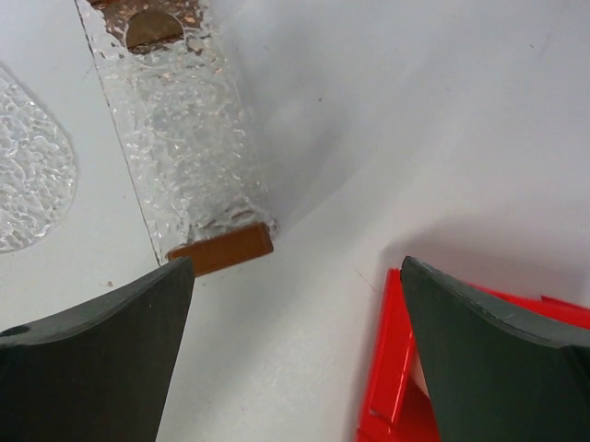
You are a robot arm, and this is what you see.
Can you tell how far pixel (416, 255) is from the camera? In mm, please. 292 millimetres
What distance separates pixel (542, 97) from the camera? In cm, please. 29.8 centimetres
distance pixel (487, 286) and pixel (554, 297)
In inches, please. 2.4 inches
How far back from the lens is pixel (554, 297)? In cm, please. 30.1 centimetres
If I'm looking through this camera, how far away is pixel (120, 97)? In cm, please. 20.8 centimetres
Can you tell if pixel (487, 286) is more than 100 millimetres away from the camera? Yes
